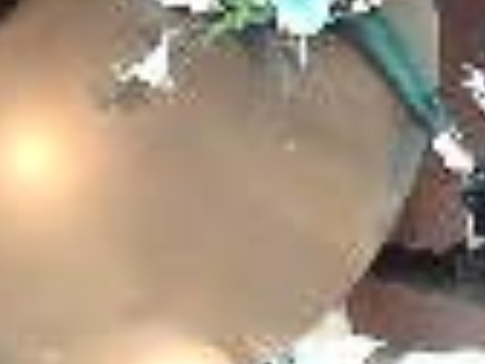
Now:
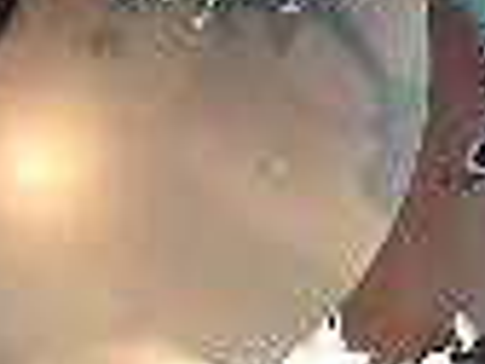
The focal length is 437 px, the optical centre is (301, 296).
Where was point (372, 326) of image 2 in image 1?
[379, 311]
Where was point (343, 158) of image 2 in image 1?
[351, 144]
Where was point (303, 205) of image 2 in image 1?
[311, 190]
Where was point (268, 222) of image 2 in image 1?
[277, 206]
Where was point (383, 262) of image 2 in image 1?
[387, 257]
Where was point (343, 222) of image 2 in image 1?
[351, 208]
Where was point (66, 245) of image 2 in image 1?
[74, 227]
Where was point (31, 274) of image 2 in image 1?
[39, 256]
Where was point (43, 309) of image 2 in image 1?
[50, 292]
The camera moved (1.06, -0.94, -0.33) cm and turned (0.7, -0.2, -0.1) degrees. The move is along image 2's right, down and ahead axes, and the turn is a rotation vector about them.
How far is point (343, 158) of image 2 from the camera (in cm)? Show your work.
In image 1: (351, 144)
Lens distortion: too large to triangulate
Depth by eye ≈ 49.4 cm
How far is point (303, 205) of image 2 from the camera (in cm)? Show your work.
In image 1: (311, 190)
Lens distortion: small
Without the rotation = (311, 190) rotated by (-0.7, 0.2, 0.1) degrees = (313, 196)
Disparity in x = 313 − 303 = 10 px
Pixels from centre = 313 − 301 = 12 px
Depth = (focal length × move right − pixels from centre × move ahead) ÷ disparity = (437 × 1.06 − 12 × (-0.33)) ÷ 10 = (463.22 − (-3.96)) ÷ 10 = 467.18 ÷ 10 = 46.7 cm
